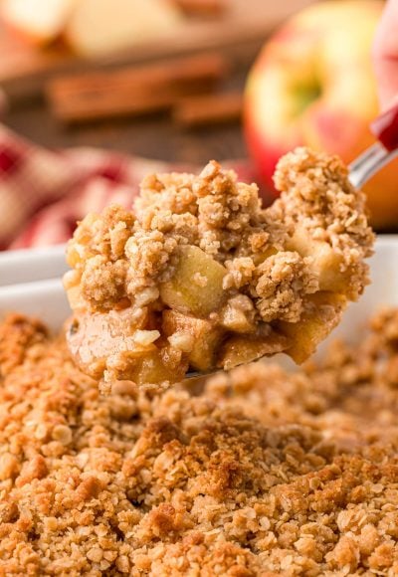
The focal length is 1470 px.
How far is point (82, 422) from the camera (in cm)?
42.4
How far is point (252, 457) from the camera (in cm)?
41.1
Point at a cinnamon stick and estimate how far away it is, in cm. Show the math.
Position in the image: (133, 88)
Endpoints: (50, 105), (227, 70)
Apparent span = sqrt((227 - 50)^2 + (105 - 70)^2) = 180 px
True span ≈ 8.3 cm
Distance = focal length * true span / apparent span = 1470 * 8.3 / 180 = 67.8 cm
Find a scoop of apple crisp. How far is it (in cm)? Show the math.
Position in the image: (216, 271)
Endpoints: (73, 318), (365, 220)
Apparent span = sqrt((365 - 73)^2 + (318 - 220)^2) = 308 px
True span ≈ 8.4 cm
Distance = focal length * true span / apparent span = 1470 * 8.4 / 308 = 40.1 cm
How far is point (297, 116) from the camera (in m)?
0.58
